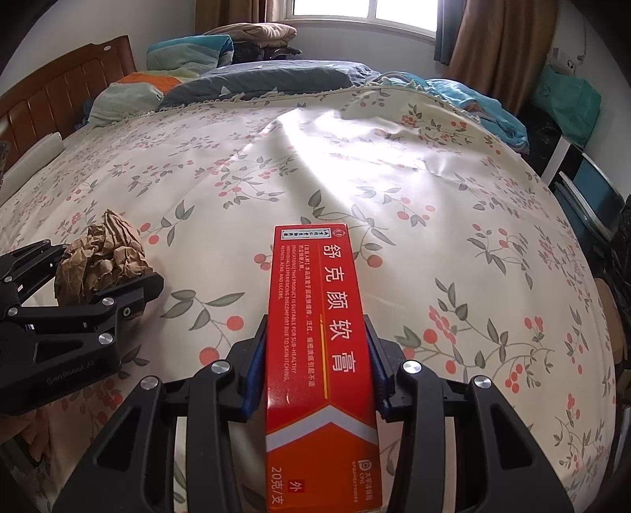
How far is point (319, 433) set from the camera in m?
0.066

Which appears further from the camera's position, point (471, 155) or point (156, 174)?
point (471, 155)

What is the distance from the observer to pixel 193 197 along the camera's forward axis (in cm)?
21.5

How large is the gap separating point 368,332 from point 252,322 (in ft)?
0.229

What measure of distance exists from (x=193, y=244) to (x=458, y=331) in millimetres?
200

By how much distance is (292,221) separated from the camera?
7.50 inches

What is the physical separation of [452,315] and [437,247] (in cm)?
6.3

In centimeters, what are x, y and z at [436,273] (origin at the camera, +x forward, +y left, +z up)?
(16.2, -9.2, -0.9)

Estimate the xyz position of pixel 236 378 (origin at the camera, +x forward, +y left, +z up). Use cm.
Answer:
(7.3, 2.5, -3.9)

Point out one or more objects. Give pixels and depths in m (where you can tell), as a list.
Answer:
- window [363,12]
- long red ointment box [317,355]: 0.087 m
- paper ball [100,262]
- wooden headboard [47,103]

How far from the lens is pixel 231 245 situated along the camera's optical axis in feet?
0.569

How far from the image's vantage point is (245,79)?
491 mm

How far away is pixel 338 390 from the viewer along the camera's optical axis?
0.077m

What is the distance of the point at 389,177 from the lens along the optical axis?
24.6 centimetres

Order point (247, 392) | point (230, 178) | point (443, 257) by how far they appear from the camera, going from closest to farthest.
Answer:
point (247, 392) < point (443, 257) < point (230, 178)

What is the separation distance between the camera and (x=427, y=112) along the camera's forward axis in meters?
0.353

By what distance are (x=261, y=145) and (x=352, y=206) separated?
172 mm

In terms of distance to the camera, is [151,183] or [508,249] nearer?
[508,249]
